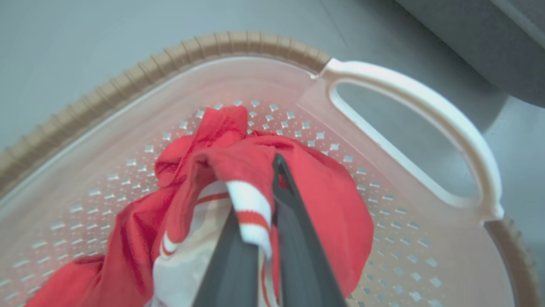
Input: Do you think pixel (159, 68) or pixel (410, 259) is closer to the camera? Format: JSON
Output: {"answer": "pixel (159, 68)"}
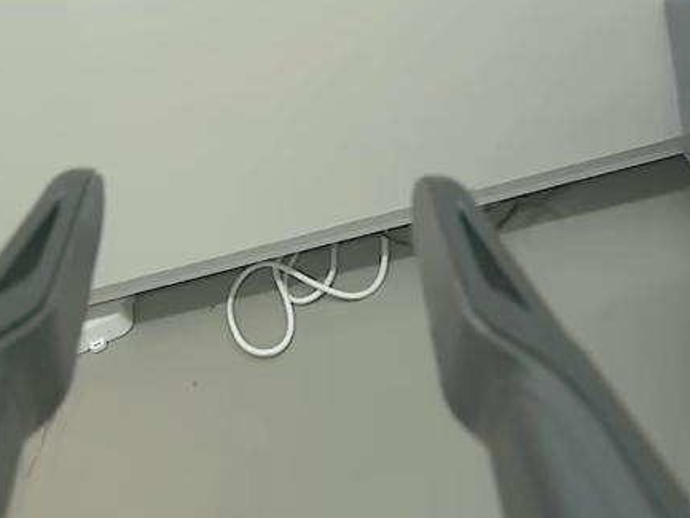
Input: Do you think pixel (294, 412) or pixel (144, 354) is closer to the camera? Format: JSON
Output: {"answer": "pixel (294, 412)"}
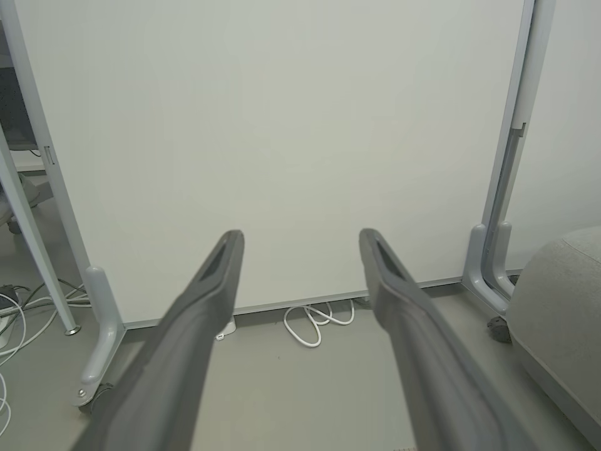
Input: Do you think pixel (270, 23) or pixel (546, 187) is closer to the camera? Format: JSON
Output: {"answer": "pixel (270, 23)"}
